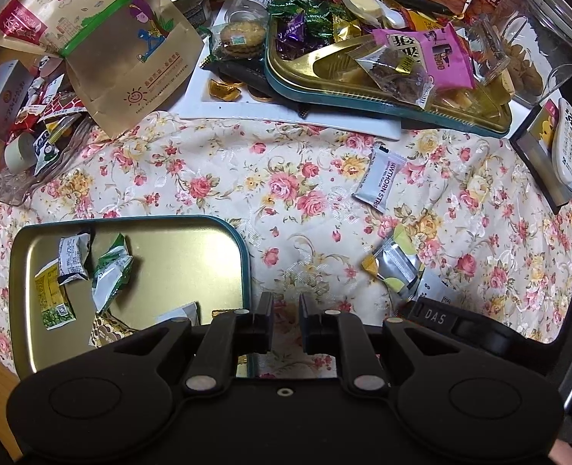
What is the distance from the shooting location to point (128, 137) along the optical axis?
259mm

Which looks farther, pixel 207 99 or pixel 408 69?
pixel 207 99

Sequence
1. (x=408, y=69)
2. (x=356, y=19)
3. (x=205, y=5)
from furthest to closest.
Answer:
(x=205, y=5) → (x=356, y=19) → (x=408, y=69)

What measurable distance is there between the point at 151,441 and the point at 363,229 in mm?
238

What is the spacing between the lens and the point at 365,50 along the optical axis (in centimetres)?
20.2

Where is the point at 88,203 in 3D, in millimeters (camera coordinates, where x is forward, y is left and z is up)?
(255, 215, 31)

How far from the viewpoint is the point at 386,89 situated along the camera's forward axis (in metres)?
0.213

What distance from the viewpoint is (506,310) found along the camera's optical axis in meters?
0.234

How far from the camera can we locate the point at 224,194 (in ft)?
0.847

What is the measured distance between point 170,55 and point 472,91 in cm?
32.7

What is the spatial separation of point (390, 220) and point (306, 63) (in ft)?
0.522

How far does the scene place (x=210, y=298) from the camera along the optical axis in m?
0.241

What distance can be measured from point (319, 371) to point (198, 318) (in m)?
0.117

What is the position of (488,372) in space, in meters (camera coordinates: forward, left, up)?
(0.053, -0.052, -0.036)

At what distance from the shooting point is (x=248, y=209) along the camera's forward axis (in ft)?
0.833

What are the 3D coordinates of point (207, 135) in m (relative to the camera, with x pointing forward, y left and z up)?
(0.244, 0.072, 0.089)

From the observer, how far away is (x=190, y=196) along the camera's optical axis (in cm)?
25.7

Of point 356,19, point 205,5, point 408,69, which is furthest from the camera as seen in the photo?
point 205,5

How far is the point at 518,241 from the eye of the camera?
0.808 feet

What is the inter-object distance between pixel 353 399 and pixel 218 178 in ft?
0.778

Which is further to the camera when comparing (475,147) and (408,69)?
(475,147)

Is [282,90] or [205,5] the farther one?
[205,5]

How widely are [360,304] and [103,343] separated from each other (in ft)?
0.803
